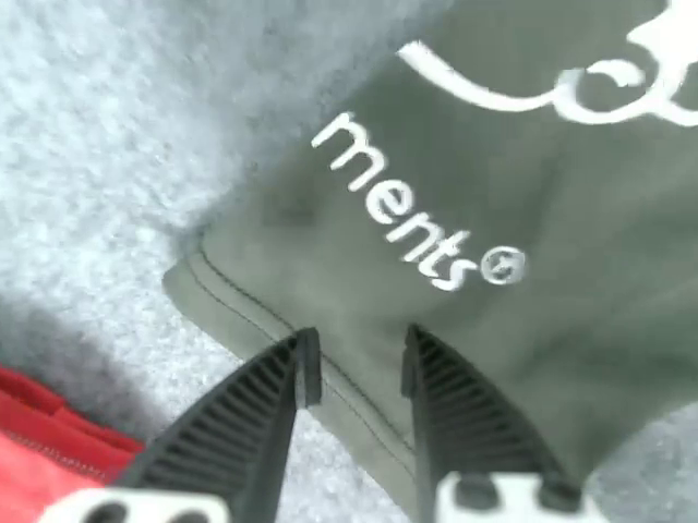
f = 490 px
Estimate the camera's range to the surface at x=339, y=81. Round it. roughly 15 cm
Give me the range from the camera to the surface at x=209, y=146. Round it. roughly 16 cm
Is the surface at x=668, y=378 more than 30 cm from where the picture was taken? Return a boolean. false
What's the distance from my viewpoint to the surface at x=179, y=252? Round it. roughly 17 cm
Compute the depth of the surface at x=564, y=447 in camera coordinates. Round it. roughly 18 cm
The surface at x=438, y=435 — depth? Round it. roughly 9 cm
Tell me the distance from the viewpoint to the surface at x=250, y=356. Round it. roughly 18 cm
From the surface at x=250, y=356, how far is the surface at x=209, y=146? Round it. roughly 8 cm
